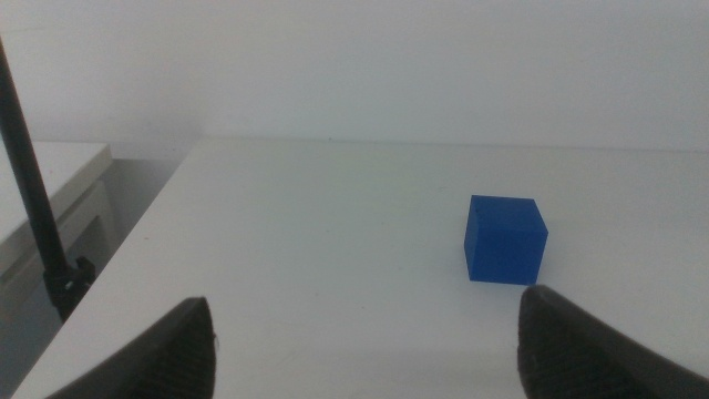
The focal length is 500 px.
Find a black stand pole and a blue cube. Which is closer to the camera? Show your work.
Black stand pole: at (68, 282), depth ≈ 42.2 cm
Blue cube: at (505, 233), depth ≈ 36.4 cm
Depths: 36.4 < 42.2
Closer: blue cube
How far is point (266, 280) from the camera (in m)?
0.39
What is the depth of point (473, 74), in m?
0.58
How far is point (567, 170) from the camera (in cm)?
57.5
